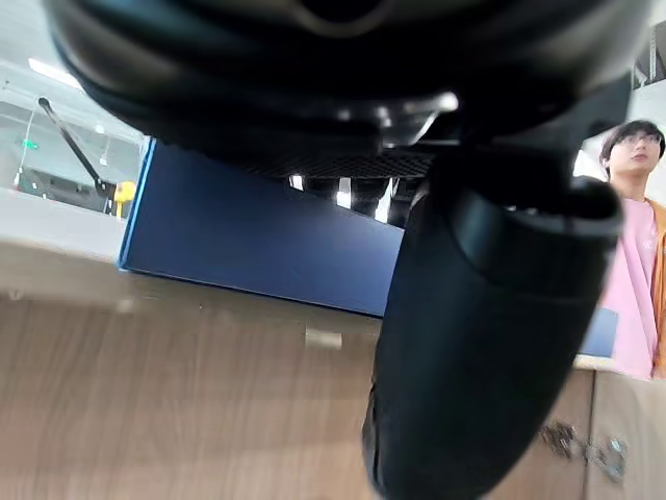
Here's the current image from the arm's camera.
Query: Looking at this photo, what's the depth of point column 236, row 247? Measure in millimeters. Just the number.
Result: 91
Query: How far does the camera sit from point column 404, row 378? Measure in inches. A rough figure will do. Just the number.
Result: 2
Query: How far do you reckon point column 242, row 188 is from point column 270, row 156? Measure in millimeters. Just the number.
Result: 29
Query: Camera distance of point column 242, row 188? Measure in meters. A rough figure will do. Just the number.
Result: 0.09
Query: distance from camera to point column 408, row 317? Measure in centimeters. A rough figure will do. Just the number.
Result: 6
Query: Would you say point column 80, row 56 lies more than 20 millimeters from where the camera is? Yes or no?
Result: yes
